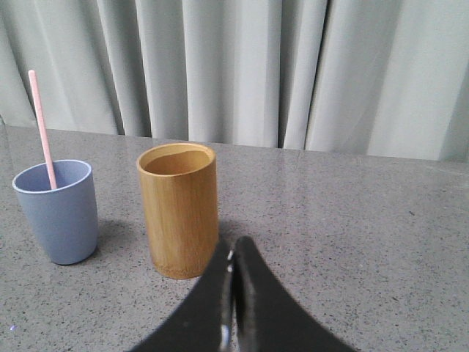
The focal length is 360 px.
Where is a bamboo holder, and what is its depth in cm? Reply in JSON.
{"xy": [179, 210], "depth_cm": 35.0}
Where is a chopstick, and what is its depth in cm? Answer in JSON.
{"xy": [41, 130], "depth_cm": 41.5}
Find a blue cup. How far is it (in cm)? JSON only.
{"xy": [58, 211], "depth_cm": 37.2}
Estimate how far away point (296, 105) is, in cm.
66.6
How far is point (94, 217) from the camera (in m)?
0.42
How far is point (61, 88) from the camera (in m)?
0.77
